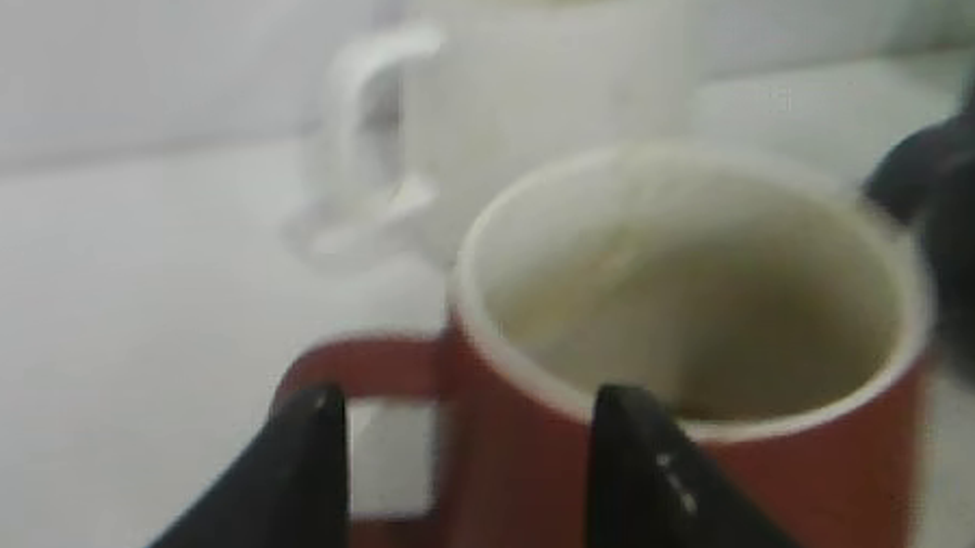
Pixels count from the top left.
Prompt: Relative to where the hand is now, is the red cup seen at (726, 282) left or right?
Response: Right, as far as I can tell.

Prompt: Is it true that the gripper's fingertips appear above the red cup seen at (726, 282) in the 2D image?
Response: No.

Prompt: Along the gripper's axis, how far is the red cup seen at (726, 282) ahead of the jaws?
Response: Estimated 3.7 in.

